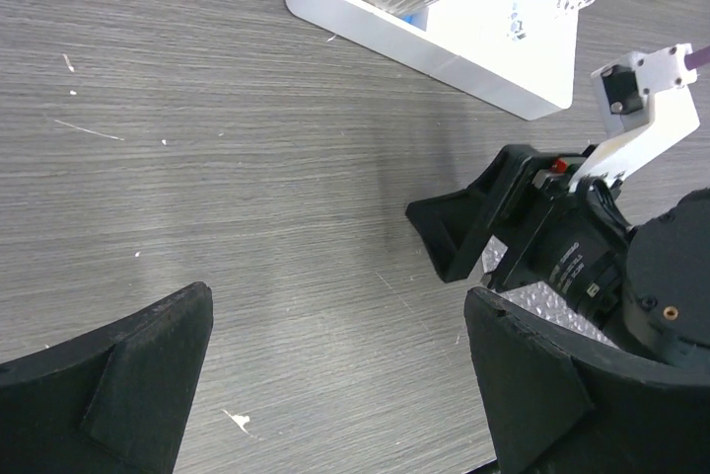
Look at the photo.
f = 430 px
Sideways move to line up with the white compartmented organizer near (502, 79), please. [m]
right: 0.136
If we only count the gripper's forward direction, how far is the white compartmented organizer near (502, 79) from the fingertips (m)?
0.250
